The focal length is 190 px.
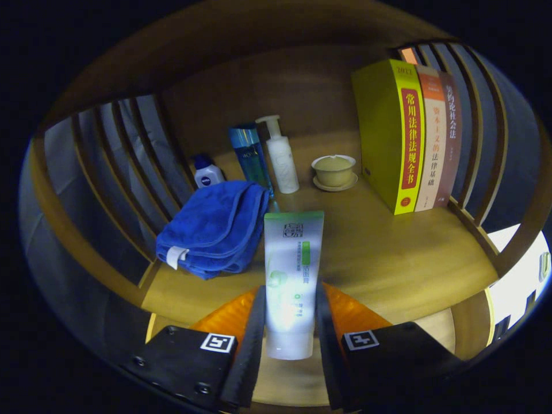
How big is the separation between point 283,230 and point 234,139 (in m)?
0.296

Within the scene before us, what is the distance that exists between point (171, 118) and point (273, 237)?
488 millimetres

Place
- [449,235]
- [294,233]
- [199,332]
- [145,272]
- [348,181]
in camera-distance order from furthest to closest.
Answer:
1. [348,181]
2. [145,272]
3. [449,235]
4. [294,233]
5. [199,332]

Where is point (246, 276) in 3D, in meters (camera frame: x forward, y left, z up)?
(0.267, 0.046, -0.120)

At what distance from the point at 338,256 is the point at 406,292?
118mm

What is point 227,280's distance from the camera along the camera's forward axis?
0.873 feet

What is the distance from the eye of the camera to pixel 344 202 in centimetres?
36.6

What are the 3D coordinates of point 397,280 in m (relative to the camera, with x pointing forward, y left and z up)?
(0.191, -0.157, -0.111)

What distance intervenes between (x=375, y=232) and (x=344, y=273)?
10.1cm

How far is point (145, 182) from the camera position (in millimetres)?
334

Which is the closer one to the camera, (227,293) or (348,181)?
(227,293)

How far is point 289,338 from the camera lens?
0.339ft

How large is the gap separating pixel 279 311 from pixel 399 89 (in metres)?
0.312

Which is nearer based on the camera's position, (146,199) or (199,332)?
(199,332)

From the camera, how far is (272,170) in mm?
449

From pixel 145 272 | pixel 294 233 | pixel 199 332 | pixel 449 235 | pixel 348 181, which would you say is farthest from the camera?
pixel 348 181

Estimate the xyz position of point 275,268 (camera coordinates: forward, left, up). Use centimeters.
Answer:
(12.3, 0.1, -4.9)

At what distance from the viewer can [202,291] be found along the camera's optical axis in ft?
0.840

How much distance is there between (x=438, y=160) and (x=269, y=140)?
332 millimetres

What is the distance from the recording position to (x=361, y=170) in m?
0.440

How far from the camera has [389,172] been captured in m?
0.282

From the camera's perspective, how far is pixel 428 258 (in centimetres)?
19.8

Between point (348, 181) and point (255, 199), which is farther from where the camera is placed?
point (348, 181)
